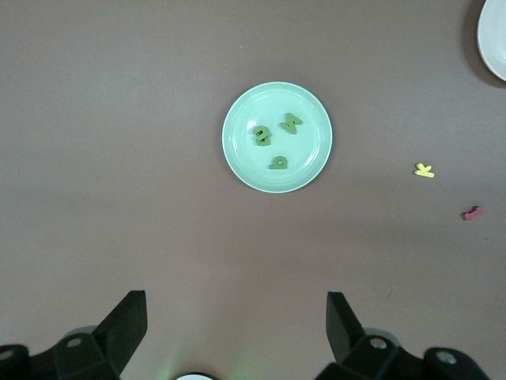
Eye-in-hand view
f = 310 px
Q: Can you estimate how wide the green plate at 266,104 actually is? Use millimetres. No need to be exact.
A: 198 millimetres
